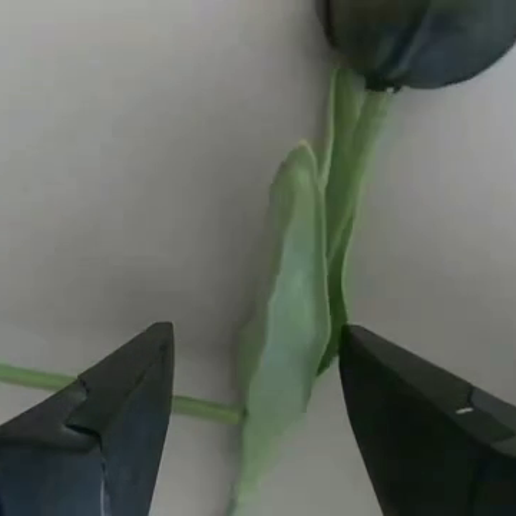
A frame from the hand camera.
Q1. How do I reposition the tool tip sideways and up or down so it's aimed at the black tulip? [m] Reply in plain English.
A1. Approximately 0.024 metres to the right and 0.064 metres up.

